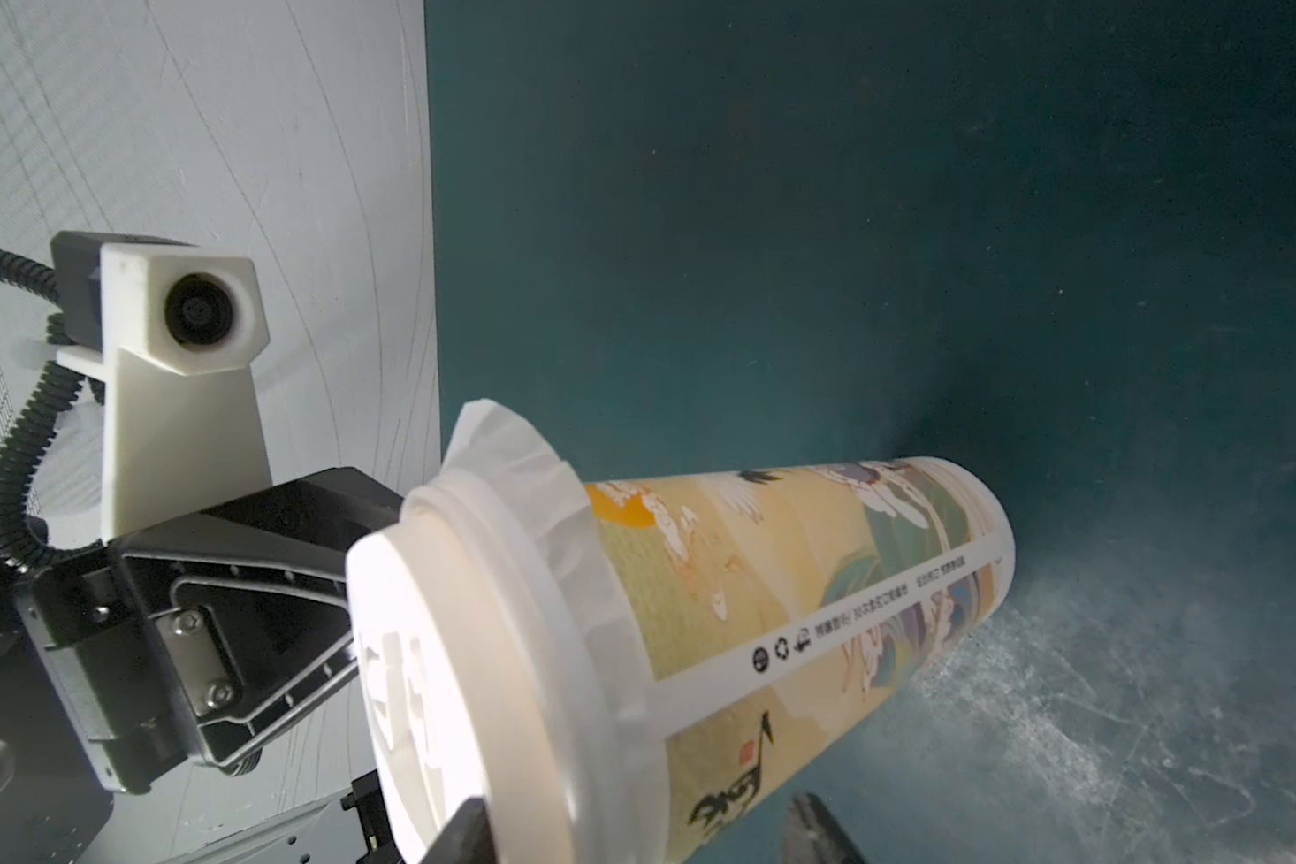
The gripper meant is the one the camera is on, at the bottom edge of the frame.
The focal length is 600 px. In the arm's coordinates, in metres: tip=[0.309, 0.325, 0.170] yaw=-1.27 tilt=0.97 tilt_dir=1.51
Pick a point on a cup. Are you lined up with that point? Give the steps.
Cup: at (627, 646)
Going straight down, the gripper lands at: (623, 841)
Offset right in the picture ≈ -0.001 m
Offset up in the picture ≈ 0.031 m
Picture right, in the arm's axes = (cos(yaw), sin(yaw)) = (cos(-1.27), sin(-1.27)) = (0.296, -0.955)
Picture up, in the arm's axes = (-sin(yaw), cos(yaw)) = (0.955, 0.296)
Move = offset right * picture right + offset up * picture up = -0.001 * (0.296, -0.955) + 0.031 * (0.955, 0.296) = (0.029, 0.010) m
Goal = tip + move = (0.309, 0.325) + (0.029, 0.010) = (0.338, 0.335) m
Length of the move = sqrt(0.029^2 + 0.010^2) = 0.031 m
Lined up (within 0.02 m)? 0.031 >= 0.02, so no
